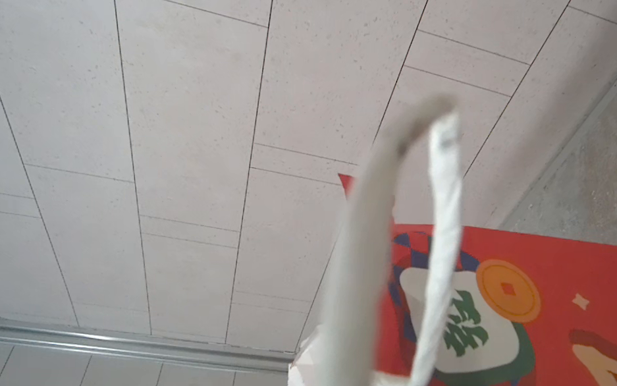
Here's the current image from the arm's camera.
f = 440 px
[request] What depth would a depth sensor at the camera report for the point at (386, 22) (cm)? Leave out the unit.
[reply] 39.9
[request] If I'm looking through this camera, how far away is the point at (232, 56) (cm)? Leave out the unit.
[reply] 44.3
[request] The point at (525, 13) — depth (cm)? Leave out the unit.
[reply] 37.5
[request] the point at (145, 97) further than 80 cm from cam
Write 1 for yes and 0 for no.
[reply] 0
